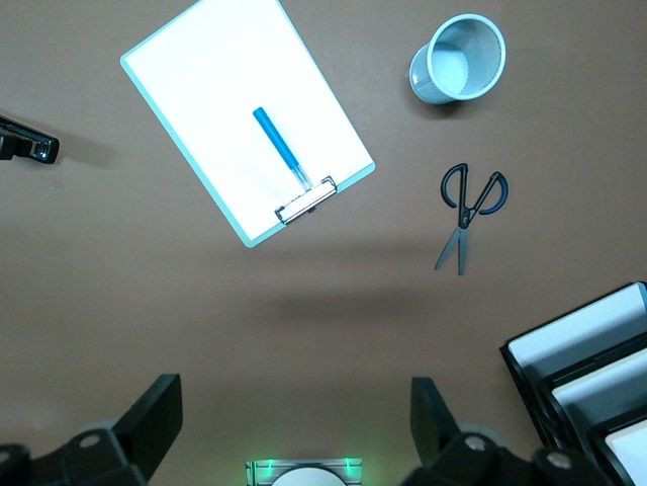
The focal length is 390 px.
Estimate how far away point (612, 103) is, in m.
0.543
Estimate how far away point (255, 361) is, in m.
0.616
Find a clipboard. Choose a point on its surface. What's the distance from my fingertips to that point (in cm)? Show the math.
Where the fingertips would meet: pixel (300, 387), depth ≈ 16.4 cm
Clipboard: pixel (218, 91), depth ≈ 53.1 cm
Forward = object depth - fingertip depth = 53.1 - 16.4 = 36.7 cm
Right of the fingertips ≈ -13.5 cm
Down from the fingertips ≈ -26.8 cm
Distance = sqrt(forward^2 + right^2 + down^2) = sqrt(36.7^2 + (-13.5)^2 + (-26.8)^2) = 47.4 cm
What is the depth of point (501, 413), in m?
0.642
